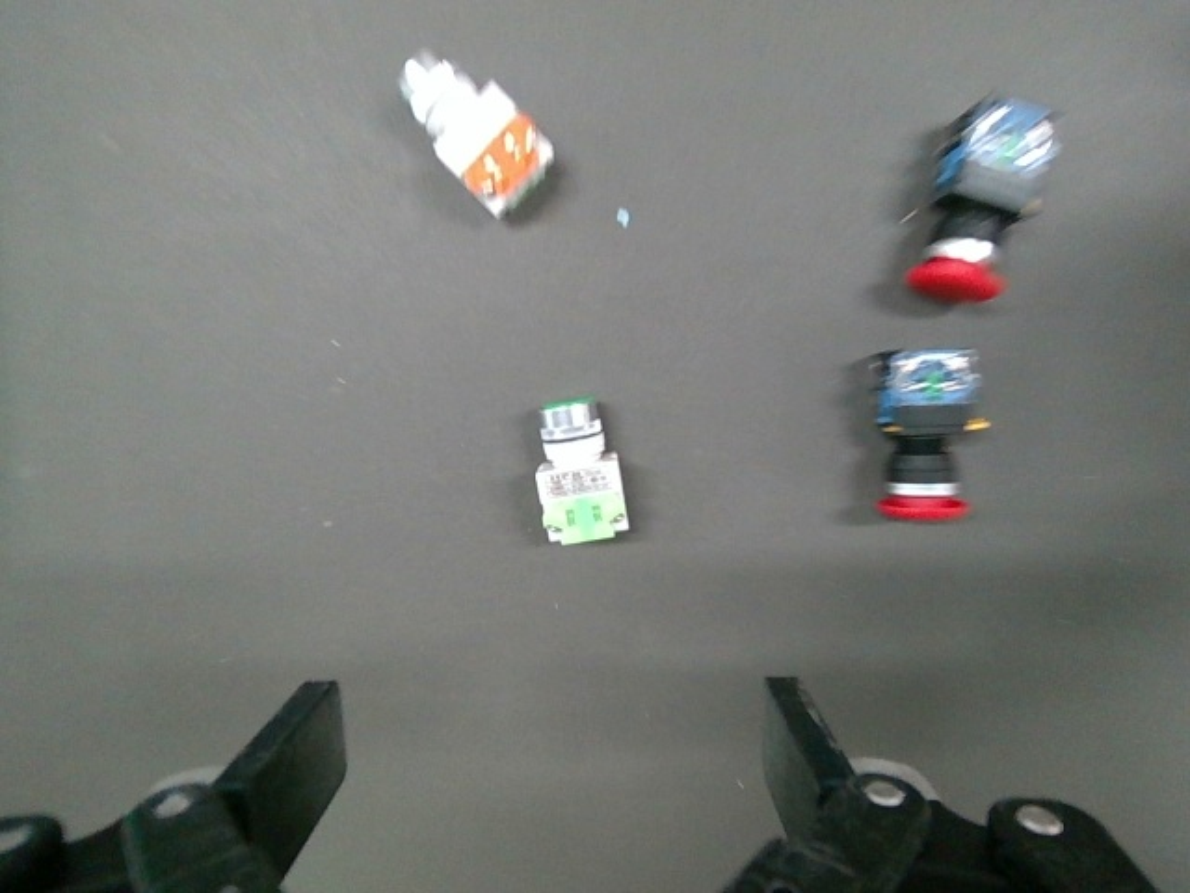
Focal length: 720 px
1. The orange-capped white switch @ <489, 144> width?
36 millimeters
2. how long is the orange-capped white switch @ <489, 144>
71 millimeters
